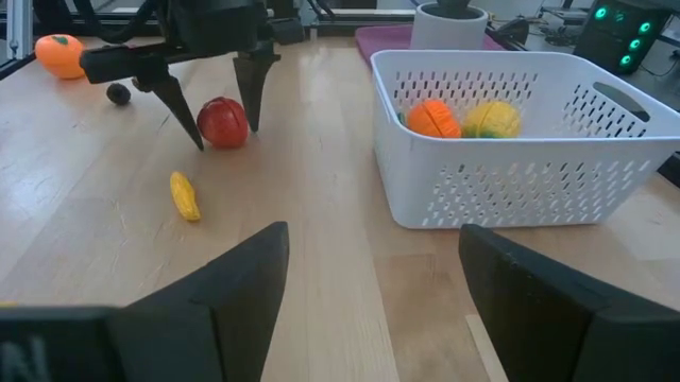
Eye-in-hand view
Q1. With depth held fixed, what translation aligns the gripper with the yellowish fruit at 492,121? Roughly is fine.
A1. 0.12 m to the right / 0.00 m up

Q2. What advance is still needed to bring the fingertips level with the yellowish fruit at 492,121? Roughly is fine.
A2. approx. 0.21 m

